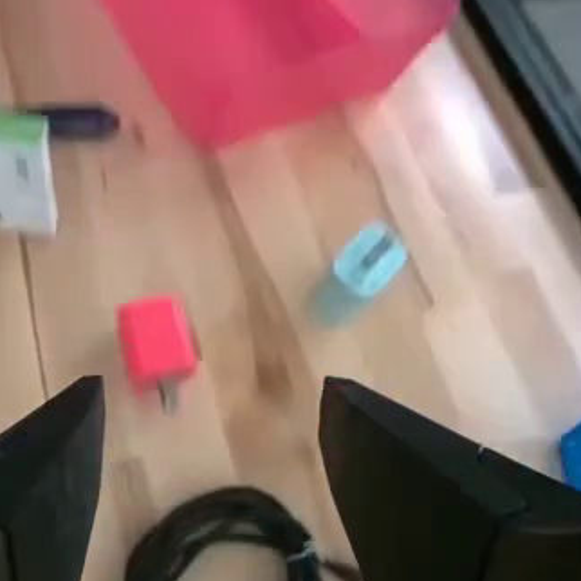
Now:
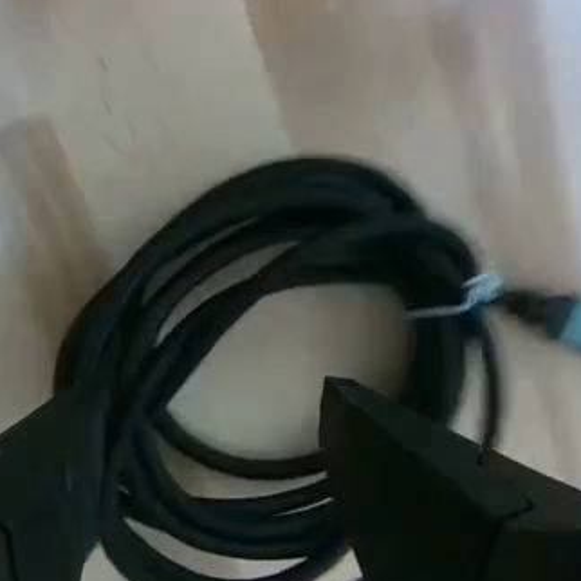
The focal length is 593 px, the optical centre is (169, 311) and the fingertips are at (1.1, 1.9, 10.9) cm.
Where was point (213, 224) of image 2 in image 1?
[196, 507]
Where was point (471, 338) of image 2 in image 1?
out of view
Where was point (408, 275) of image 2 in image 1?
[285, 544]
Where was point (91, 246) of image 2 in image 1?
[152, 515]
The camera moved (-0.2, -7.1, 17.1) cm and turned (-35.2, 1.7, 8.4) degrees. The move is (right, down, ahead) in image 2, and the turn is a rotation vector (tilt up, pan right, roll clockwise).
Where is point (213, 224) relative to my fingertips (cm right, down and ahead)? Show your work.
Match in image 1: (196, 507)
Lens distortion: small
Corrected for the turn = (196, 507) rotated by (35.2, -1.7, -8.4) degrees = (179, 127)
Shift in y = 127 − 224 = -97 px
Pixels from centre = 127 − 311 = -184 px
Depth = (focal length × move down − pixels from centre × move ahead) ÷ shift = (593 × (-7.1) − (-184) × 17.1) ÷ (-97) = (-4210.3 − (-3146.4)) ÷ (-97) = -1063.9 ÷ (-97) = 11.0 cm
Right of the camera = (x − centre x) × depth ÷ focal length = (213 − 169) × 11.0 ÷ 593 = 0.8 cm
Down from the camera = (y − centre y) × depth ÷ focal length = (224 − 311) × 11.0 ÷ 593 = -1.6 cm
Offset = (right, down, depth) − fingertips = (0.8, -1.6, 11.0) − (1.1, 1.9, 10.9) = (-0.3, -3.5, 0.1) cm
Between the fingers? no
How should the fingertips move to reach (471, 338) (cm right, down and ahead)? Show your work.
Match in image 1: out of view, so can't triangulate
Depth ≈ 13.3 cm
Right of the camera = (x − centre x) × depth ÷ focal length = (471 − 169) × 13.3 ÷ 593 = 6.8 cm
Down from the camera = (y − centre y) × depth ÷ focal length = (338 − 311) × 13.3 ÷ 593 = 0.6 cm
Offset = (right, down, depth) − fingertips = (6.8, 0.6, 13.3) − (1.1, 1.9, 10.9) = (5.7, -1.3, 2.4) cm
Between the fingers? no
